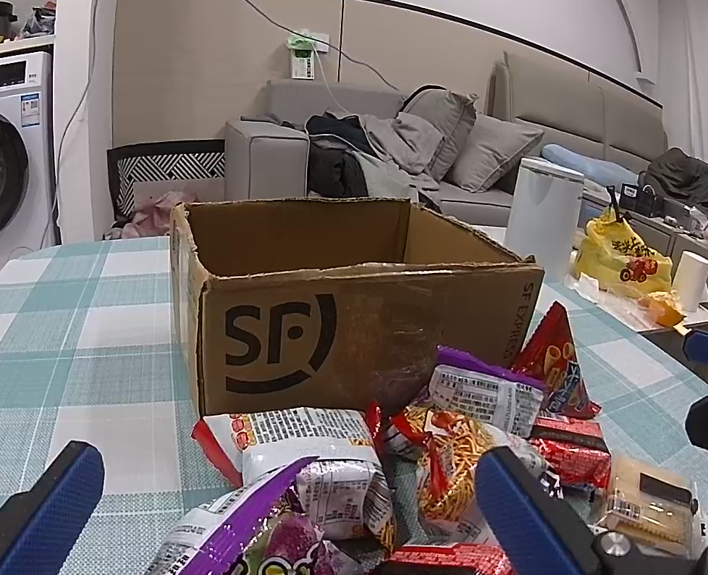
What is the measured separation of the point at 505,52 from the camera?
2832mm

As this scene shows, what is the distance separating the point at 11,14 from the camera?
1530 millimetres

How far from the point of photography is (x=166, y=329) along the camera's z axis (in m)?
0.41

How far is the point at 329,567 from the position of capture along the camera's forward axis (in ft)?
0.52

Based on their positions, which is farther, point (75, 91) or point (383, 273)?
point (75, 91)

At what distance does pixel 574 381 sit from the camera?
0.33 meters

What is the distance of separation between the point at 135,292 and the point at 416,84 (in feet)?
9.17

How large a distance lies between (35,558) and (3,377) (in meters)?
0.33

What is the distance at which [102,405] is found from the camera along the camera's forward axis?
28.8 centimetres

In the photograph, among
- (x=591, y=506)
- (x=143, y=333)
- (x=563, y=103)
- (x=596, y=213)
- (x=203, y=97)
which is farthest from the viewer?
(x=563, y=103)

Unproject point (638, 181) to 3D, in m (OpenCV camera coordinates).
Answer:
(1.990, -0.748, 2.567)

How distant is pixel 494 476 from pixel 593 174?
298.4 centimetres

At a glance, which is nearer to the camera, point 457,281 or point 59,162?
point 457,281

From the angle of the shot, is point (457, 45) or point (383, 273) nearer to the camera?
point (383, 273)

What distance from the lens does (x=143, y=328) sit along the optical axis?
1.315ft

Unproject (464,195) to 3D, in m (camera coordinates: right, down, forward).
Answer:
(0.544, -0.449, 2.099)

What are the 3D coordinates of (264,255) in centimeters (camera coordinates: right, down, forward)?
(-8.3, -3.1, 41.1)

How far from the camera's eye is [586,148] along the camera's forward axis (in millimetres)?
3068

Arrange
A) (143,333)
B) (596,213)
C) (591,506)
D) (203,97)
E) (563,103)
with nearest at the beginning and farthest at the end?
(591,506), (143,333), (596,213), (203,97), (563,103)

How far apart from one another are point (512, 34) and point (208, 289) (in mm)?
3528

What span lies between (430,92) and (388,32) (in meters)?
0.69

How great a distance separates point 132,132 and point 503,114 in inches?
96.66

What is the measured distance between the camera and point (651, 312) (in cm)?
87.2
